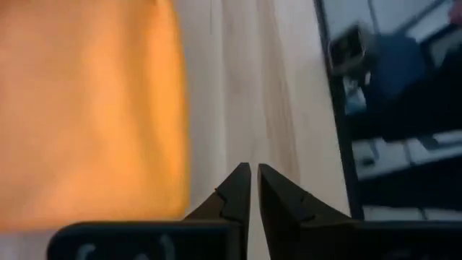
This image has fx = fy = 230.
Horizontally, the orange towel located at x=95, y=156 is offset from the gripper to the left.
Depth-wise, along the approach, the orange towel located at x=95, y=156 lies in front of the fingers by 0.04 m.
